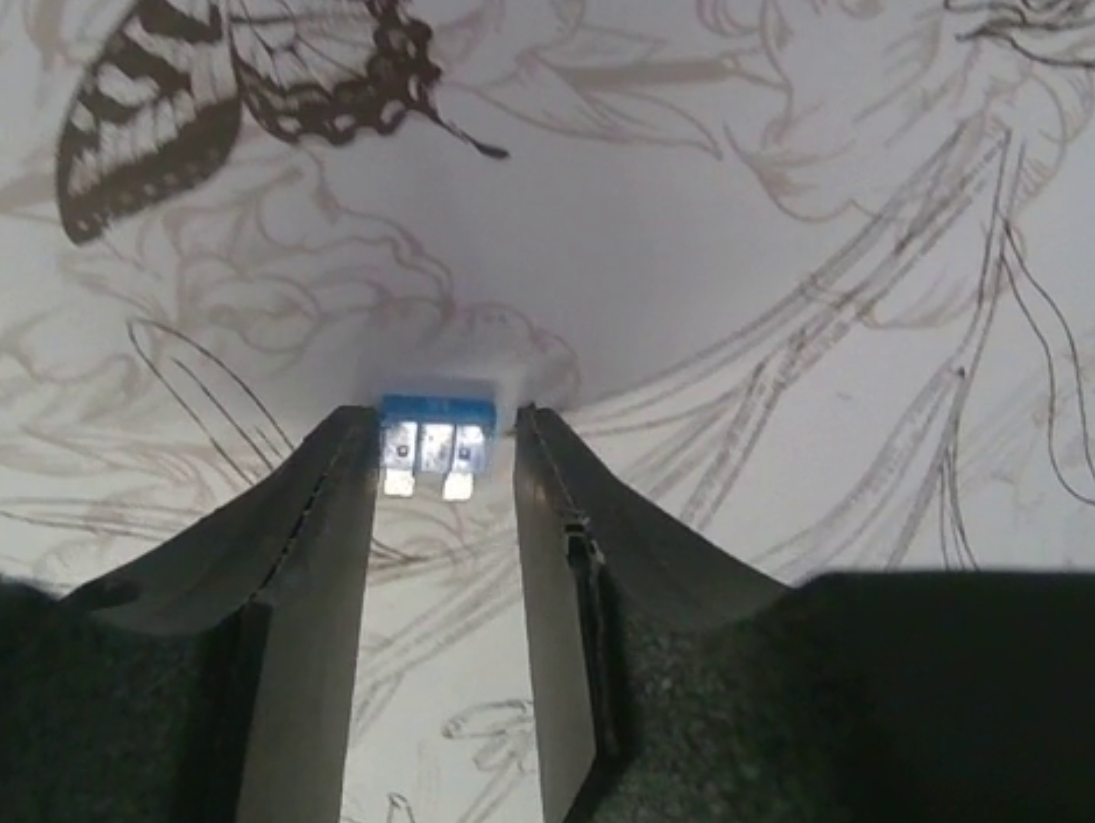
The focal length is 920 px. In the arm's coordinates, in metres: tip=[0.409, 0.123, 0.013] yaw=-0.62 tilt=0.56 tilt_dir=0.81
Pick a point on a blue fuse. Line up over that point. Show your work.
Blue fuse: pixel (434, 416)
Going straight down, the gripper lands at: (424, 427)
Error right in the picture ≈ 0.002 m
Error up in the picture ≈ 0.002 m
Picture right, in the arm's axes = (cos(yaw), sin(yaw)) = (cos(-0.62), sin(-0.62)) = (0.814, -0.581)
Picture up, in the arm's axes = (-sin(yaw), cos(yaw)) = (0.581, 0.814)
Move = error right × picture right + error up × picture up = 0.002 × (0.814, -0.581) + 0.002 × (0.581, 0.814) = (0.003, 0.000) m
New position = tip + move = (0.409, 0.123) + (0.003, 0.000) = (0.412, 0.123) m
Length of the move = √(0.003² + 0.000²) = 0.003 m
Lined up before the move (within 0.02 m)? 0.003 < 0.02, so yes
